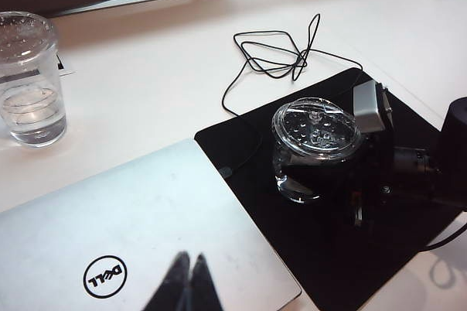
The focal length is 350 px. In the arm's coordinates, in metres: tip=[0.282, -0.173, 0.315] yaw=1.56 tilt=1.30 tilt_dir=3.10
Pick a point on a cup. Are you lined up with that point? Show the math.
Cup: at (14, 43)
Going straight down, the gripper lands: below the picture
Gap right in the picture ≈ -0.198 m
Gap up in the picture ≈ 0.272 m
Picture right, in the arm's axes = (cos(yaw), sin(yaw)) = (cos(1.56), sin(1.56)) = (0.011, 1.000)
Picture up, in the arm's axes = (-sin(yaw), cos(yaw)) = (-1.000, 0.011)
Move = gap right * picture right + gap up * picture up = -0.198 * (0.011, 1.000) + 0.272 * (-1.000, 0.011) = (-0.274, -0.195) m
Goal = tip + move = (0.282, -0.173) + (-0.274, -0.195) = (0.008, -0.368) m
Length of the move = sqrt((-0.274)^2 + (-0.195)^2) = 0.336 m
Lined up (within 0.02 m)? 0.336 >= 0.02, so no
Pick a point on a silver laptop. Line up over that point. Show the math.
Silver laptop: at (46, 254)
Going straight down, the gripper lands: below the picture
Gap right in the picture ≈ -0.142 m
Gap up in the picture ≈ 0.116 m
Picture right, in the arm's axes = (cos(yaw), sin(yaw)) = (cos(1.56), sin(1.56)) = (0.011, 1.000)
Picture up, in the arm's axes = (-sin(yaw), cos(yaw)) = (-1.000, 0.011)
Move = gap right * picture right + gap up * picture up = -0.142 * (0.011, 1.000) + 0.116 * (-1.000, 0.011) = (-0.118, -0.141) m
Goal = tip + move = (0.282, -0.173) + (-0.118, -0.141) = (0.164, -0.314) m
Length of the move = sqrt((-0.118)^2 + (-0.141)^2) = 0.184 m
Lined up before moving (within 0.02 m)? 0.184 >= 0.02, so no
